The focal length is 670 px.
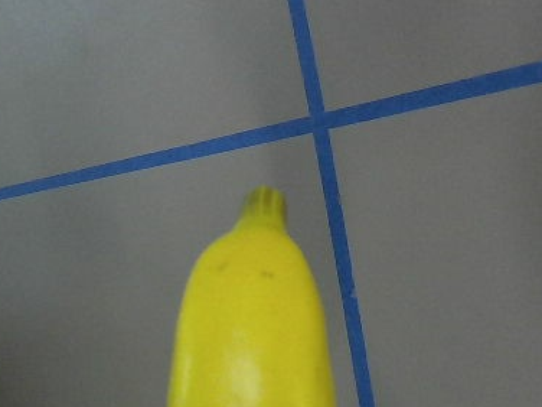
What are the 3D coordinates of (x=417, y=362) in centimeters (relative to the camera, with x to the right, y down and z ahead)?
(8.3, 9.1, 38.4)

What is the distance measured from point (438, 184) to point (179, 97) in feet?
0.60

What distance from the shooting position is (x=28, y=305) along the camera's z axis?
557 mm

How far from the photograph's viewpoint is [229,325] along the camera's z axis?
13.7 cm

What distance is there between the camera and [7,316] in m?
0.57

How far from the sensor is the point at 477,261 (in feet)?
1.18

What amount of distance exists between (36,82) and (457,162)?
0.33 meters

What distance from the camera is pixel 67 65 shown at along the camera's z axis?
0.50m

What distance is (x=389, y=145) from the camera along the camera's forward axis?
37.7 centimetres

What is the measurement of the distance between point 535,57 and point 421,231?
0.10 meters

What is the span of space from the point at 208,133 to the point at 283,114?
0.06 meters

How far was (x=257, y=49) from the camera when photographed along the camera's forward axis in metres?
0.41

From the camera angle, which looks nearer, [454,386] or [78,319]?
[454,386]

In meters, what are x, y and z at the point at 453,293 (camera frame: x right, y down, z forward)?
(0.098, 0.049, 0.369)

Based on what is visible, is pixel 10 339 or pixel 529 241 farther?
pixel 10 339

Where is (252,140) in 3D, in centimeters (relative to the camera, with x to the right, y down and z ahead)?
(-1.2, -3.9, 42.1)

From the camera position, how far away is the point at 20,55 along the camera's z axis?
52.1 centimetres

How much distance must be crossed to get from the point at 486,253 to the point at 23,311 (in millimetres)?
391

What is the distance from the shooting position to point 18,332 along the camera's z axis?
0.57 m

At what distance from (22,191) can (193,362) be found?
45.1cm

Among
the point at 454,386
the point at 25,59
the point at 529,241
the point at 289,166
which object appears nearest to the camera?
the point at 529,241

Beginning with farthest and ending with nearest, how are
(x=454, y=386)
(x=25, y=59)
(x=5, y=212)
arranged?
(x=5, y=212)
(x=25, y=59)
(x=454, y=386)

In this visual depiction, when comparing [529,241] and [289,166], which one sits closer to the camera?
[529,241]
